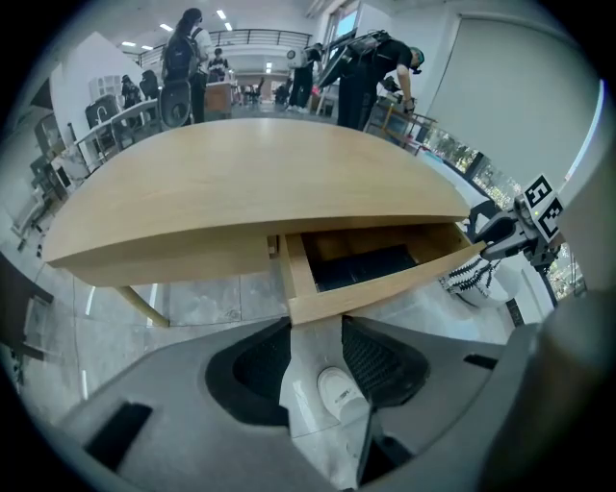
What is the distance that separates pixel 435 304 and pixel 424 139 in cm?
212.0

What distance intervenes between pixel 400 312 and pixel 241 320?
608 mm

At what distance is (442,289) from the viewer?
63.9 cm

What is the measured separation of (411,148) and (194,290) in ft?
7.80

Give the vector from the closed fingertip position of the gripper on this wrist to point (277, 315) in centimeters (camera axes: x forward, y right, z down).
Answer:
(34.3, -12.7, 17.9)

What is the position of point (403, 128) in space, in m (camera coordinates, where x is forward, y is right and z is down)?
(1.338, 1.121, -1.471)

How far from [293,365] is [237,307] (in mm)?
259

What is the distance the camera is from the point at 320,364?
0.38 meters

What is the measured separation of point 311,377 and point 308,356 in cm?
6.3

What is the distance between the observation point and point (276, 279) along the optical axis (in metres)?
0.53

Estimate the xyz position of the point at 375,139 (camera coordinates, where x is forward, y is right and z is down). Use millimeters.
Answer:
(382, 198, -339)

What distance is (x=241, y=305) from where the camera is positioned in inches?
17.69

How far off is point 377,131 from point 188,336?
6.583 ft

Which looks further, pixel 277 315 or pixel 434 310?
pixel 434 310

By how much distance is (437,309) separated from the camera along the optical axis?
1.829ft

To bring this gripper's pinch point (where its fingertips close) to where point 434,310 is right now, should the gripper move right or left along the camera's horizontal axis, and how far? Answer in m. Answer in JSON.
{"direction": "right", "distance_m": 0.578}

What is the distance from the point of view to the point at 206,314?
401mm

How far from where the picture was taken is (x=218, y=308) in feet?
1.39

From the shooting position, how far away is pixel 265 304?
1.538ft

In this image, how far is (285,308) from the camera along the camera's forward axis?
46.9cm

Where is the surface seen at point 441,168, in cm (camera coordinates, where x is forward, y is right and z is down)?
(115.4, 137.4, -83.9)
